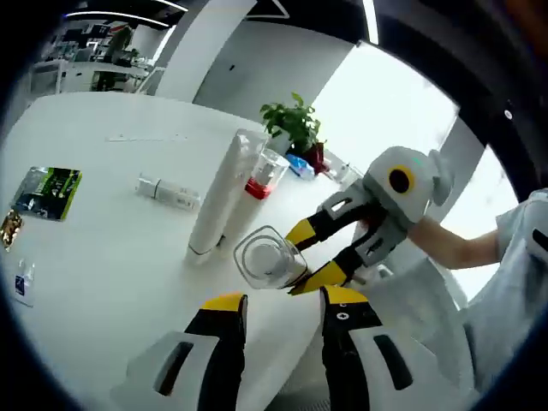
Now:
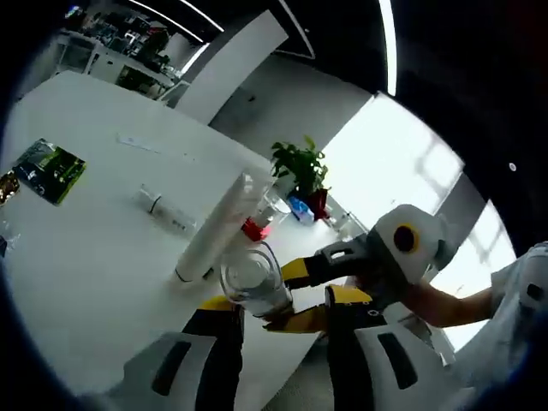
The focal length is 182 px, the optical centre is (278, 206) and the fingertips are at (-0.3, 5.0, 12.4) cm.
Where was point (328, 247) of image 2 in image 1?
[328, 201]
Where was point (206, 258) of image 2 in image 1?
[216, 226]
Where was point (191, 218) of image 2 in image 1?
[194, 193]
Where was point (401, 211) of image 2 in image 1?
[391, 154]
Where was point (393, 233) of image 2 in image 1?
[387, 176]
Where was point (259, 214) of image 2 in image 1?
[259, 172]
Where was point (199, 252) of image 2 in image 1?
[208, 223]
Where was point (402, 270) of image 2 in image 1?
[402, 210]
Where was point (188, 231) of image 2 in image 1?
[194, 206]
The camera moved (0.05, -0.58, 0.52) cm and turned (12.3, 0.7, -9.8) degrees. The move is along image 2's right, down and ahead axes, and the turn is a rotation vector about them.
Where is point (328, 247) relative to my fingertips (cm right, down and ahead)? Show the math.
Match in image 1: (328, 201)
Lens distortion: small
Corrected for the turn = (328, 201) rotated by (-12.3, -0.7, 9.8) degrees = (323, 249)
Shift in x = 323 - 328 = -5 px, too small to triangulate
Estimated depth ≈ 17.2 cm
Right of the camera ≈ 4.9 cm
Down from the camera ≈ 4.1 cm
Offset = (right, down, depth) - fingertips = (4.9, 4.1, 17.2) - (-0.3, 5.0, 12.4) = (5.2, -0.9, 4.8) cm
Between the fingers? no
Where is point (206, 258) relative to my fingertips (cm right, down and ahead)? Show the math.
Match in image 1: (216, 226)
Lens distortion: small
Corrected for the turn = (216, 226) rotated by (-12.3, -0.7, 9.8) degrees = (205, 255)
Shift in y = 255 - 258 = -3 px, too small to triangulate
Estimated depth ≈ 17.3 cm
Right of the camera ≈ -7.4 cm
Down from the camera ≈ 5.4 cm
Offset = (right, down, depth) - fingertips = (-7.4, 5.4, 17.3) - (-0.3, 5.0, 12.4) = (-7.1, 0.4, 4.9) cm
Between the fingers? no
